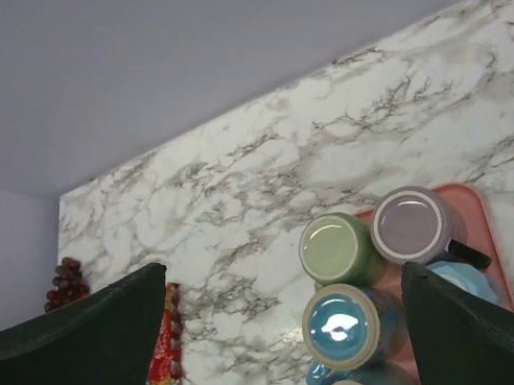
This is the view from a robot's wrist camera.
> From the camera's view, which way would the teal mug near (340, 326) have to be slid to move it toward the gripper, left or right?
left
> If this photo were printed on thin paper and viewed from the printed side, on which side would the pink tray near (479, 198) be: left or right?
right
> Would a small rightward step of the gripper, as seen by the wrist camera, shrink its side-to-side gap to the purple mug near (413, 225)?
yes
